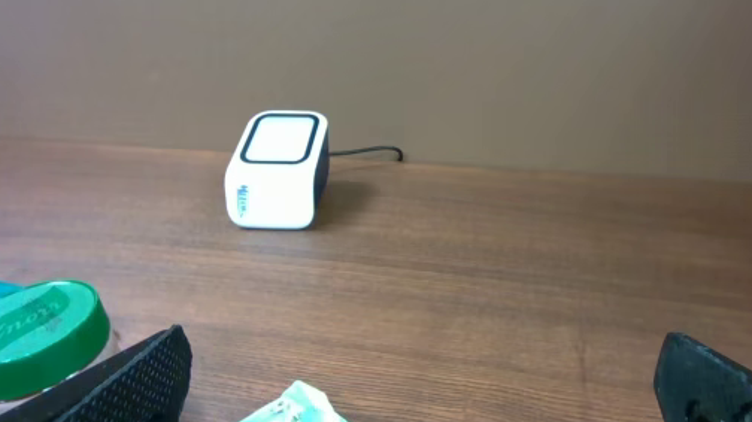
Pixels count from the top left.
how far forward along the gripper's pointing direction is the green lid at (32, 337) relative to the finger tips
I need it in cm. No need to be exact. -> 11cm
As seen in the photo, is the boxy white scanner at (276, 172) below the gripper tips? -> No
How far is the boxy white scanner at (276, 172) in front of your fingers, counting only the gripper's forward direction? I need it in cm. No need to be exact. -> 36cm
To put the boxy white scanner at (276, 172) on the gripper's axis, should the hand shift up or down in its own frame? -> Down
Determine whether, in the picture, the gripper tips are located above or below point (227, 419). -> Above
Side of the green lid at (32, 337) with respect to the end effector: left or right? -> Left
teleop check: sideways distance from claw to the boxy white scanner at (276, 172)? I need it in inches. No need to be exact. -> Left: 6in
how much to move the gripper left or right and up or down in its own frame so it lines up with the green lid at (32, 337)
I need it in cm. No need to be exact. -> Left: 20cm; down: 10cm
